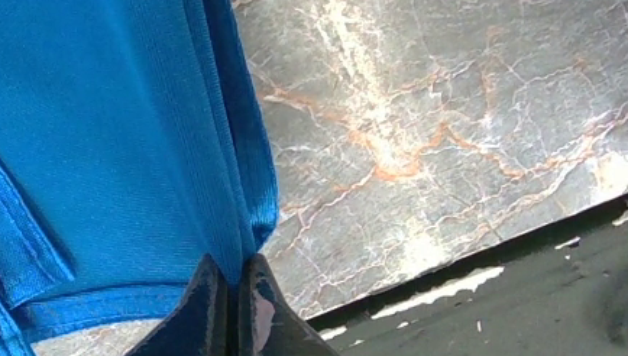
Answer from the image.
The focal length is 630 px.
(1) Distance of the surface at (459, 324) from the lens, in cm? Use a full sentence.
Solution: From the lens, the surface at (459, 324) is about 22 centimeters away.
(2) what depth is the surface at (457, 68) at
Measure in cm. Use a full sentence.
Solution: From the lens, the surface at (457, 68) is about 18 centimeters away.
(3) Any idea how far the surface at (374, 32) is from the surface at (476, 106), in cm? Use a full sentence.
Solution: The vector from the surface at (374, 32) to the surface at (476, 106) has a length of 4 centimeters.
(4) Find the distance between the surface at (398, 151) and the surface at (109, 197). Measure in cm. Use a full sentence.
Solution: Going straight from the surface at (398, 151) to the surface at (109, 197) covers 9 centimeters.
(5) So how far away from us is the surface at (476, 106) in this picture, in cm? Use a full sentence.
Solution: Along the camera's viewing axis, the surface at (476, 106) is 19 centimeters out.
(6) Distance, the surface at (459, 324) to the surface at (52, 194), in cm? Use a full sentence.
Solution: The distance of the surface at (459, 324) from the surface at (52, 194) is about 14 centimeters.
